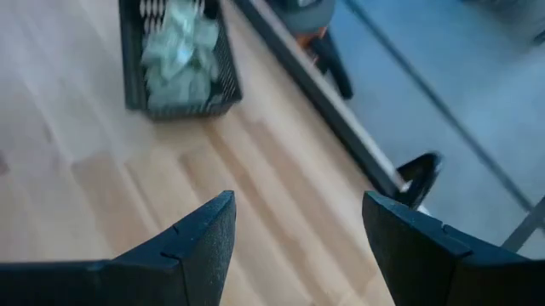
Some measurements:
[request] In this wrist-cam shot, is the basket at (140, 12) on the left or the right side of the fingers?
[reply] left
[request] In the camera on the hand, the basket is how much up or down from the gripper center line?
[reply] up: 9.8 cm
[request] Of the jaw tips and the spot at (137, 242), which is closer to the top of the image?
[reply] the jaw tips
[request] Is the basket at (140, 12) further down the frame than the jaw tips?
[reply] no
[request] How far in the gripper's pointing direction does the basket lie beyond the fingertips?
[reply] around 26.6 cm
